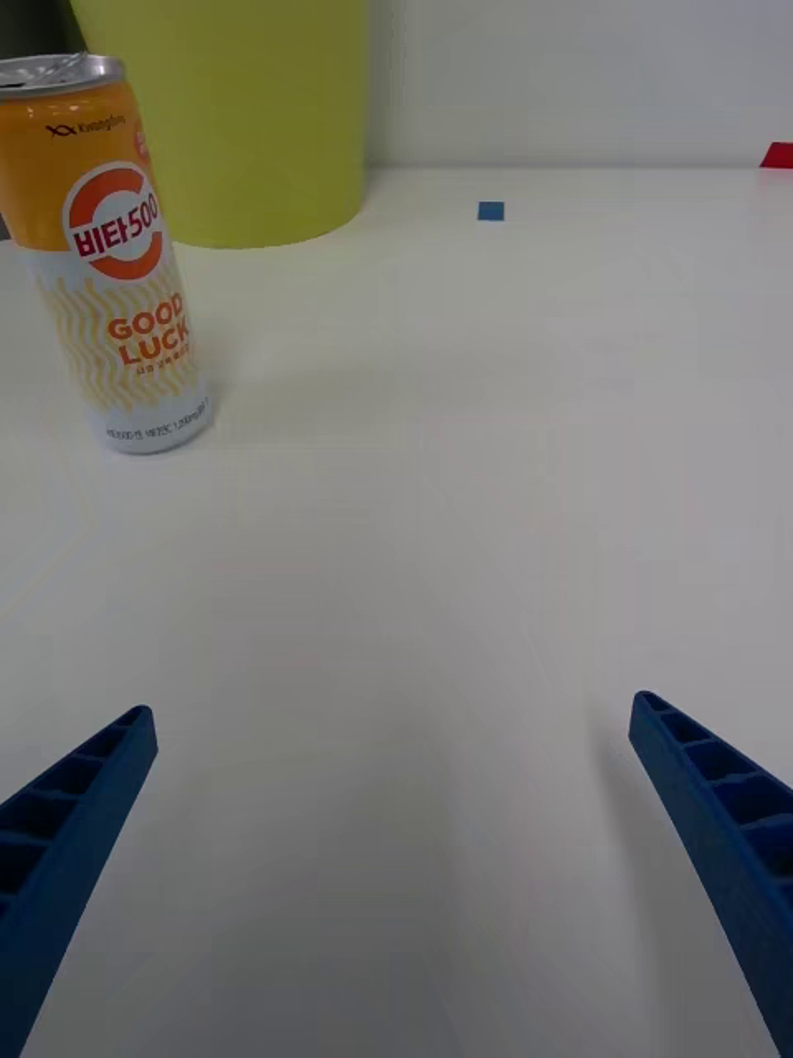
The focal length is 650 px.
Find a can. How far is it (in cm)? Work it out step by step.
Position in the image: (114, 255)
Edge pixels: (31, 269), (168, 235)
Size in pixels = √((168 - 31)² + (269 - 235)²) = 141 px
Physical size ≈ 4.7 cm
Depth = focal length · physical size / size in pixels = 650 · 4.7 / 141 = 21.7 cm
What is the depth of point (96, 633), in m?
0.208
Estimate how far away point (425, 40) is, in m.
0.488
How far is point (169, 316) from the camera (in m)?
0.242
